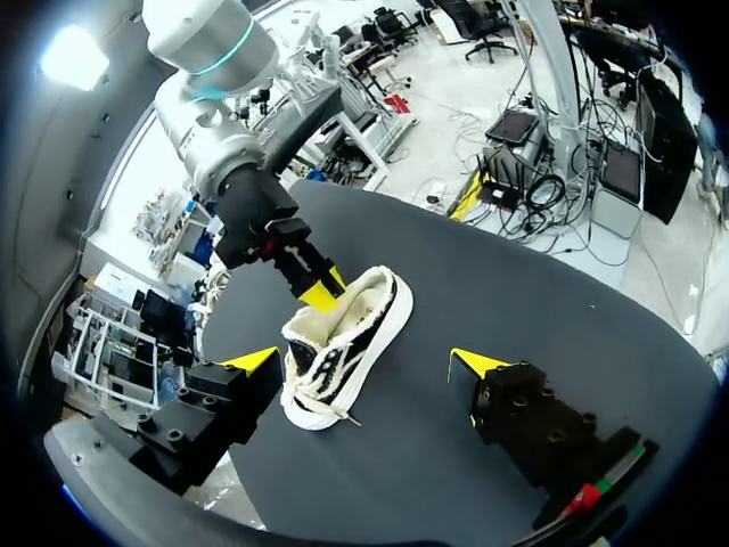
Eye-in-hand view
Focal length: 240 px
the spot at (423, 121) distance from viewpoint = 1.78 m
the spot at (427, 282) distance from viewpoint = 0.32 m
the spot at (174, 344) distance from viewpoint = 2.41 m
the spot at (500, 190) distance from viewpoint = 1.00 m
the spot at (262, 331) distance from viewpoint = 0.49 m
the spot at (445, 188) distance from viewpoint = 1.35 m
